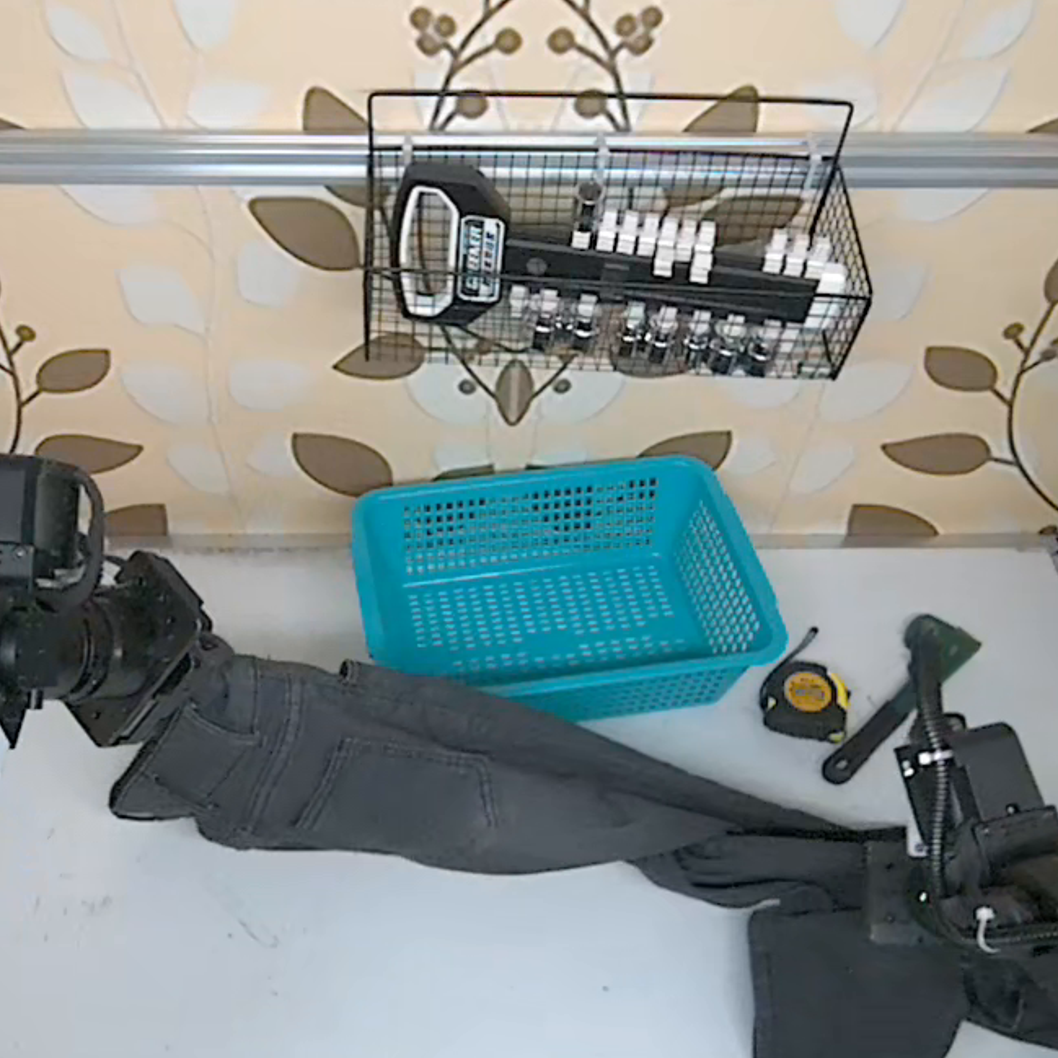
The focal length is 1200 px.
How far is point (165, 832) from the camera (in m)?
0.981
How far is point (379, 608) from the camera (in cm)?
104.2
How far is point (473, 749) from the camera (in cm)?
82.6
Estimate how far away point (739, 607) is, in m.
1.080
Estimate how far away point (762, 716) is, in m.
1.084
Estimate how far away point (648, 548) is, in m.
1.203
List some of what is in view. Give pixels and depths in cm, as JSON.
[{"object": "dark green pipe wrench", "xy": [941, 644], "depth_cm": 112.9}, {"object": "yellow black tape measure", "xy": [804, 698], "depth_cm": 106.6}]
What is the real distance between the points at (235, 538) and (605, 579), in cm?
38.8
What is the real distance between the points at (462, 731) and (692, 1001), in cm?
29.5
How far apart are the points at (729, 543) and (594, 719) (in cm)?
20.7
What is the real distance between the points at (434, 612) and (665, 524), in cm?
24.6
